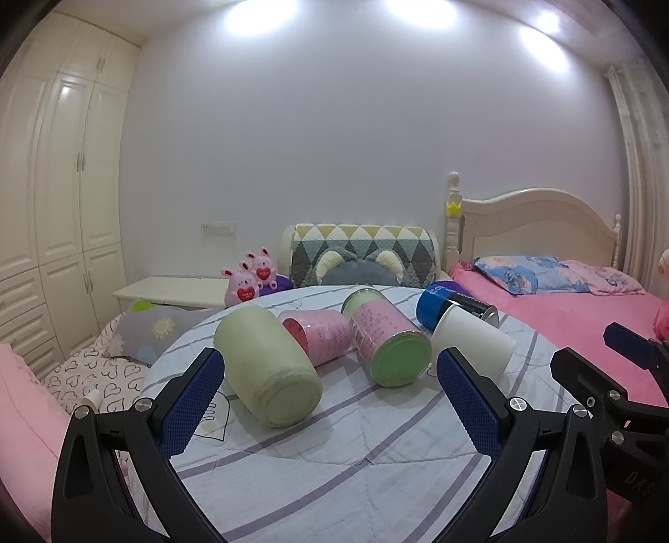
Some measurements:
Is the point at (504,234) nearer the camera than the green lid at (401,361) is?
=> no
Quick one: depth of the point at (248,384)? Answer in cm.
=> roughly 17.5 cm
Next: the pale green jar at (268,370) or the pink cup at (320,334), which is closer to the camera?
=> the pale green jar
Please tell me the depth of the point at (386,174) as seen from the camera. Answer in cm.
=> roughly 120.9 cm
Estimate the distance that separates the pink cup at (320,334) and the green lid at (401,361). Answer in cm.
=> roughly 8.7 cm
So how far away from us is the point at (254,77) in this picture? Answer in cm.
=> roughly 111.3 cm
